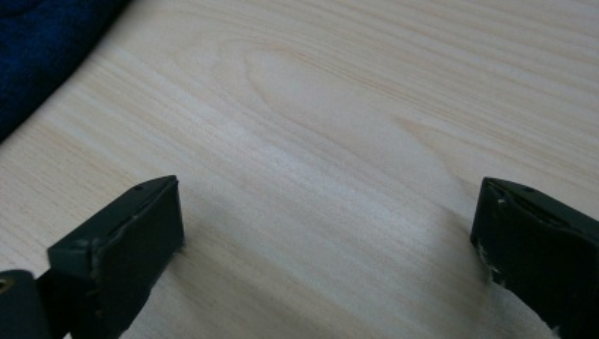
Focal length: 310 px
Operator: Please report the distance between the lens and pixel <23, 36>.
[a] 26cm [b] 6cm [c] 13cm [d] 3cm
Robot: c
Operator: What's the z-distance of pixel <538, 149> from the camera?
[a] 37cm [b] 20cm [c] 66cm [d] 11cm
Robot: d
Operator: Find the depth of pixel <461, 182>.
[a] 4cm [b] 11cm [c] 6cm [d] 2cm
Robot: b
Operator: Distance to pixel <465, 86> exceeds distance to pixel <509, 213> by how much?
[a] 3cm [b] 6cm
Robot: b
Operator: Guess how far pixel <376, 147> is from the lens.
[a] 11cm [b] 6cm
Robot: a
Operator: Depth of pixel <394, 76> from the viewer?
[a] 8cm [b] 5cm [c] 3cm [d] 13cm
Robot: d
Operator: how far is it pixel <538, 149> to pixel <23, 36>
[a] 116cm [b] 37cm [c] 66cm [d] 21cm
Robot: d
